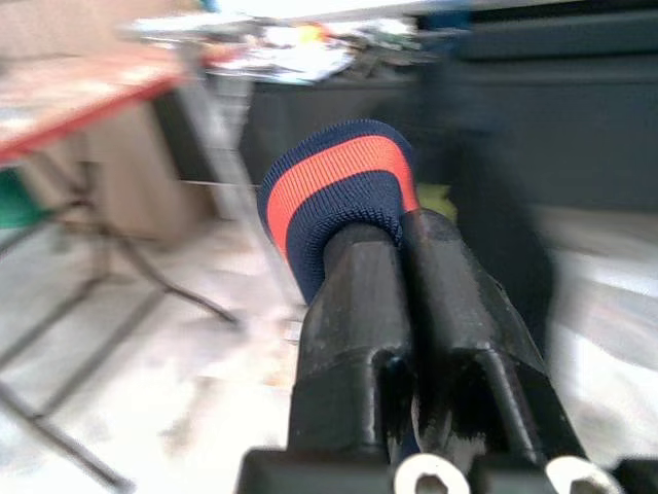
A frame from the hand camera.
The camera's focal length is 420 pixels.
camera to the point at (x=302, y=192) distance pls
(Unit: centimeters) 8.9 cm
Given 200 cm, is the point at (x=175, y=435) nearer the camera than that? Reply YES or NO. YES
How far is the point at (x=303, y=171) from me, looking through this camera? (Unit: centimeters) 9.1 cm
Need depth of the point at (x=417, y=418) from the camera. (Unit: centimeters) 7.1 cm
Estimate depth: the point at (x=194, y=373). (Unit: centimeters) 107.1 cm
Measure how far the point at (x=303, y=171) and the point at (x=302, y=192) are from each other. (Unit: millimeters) 5 mm
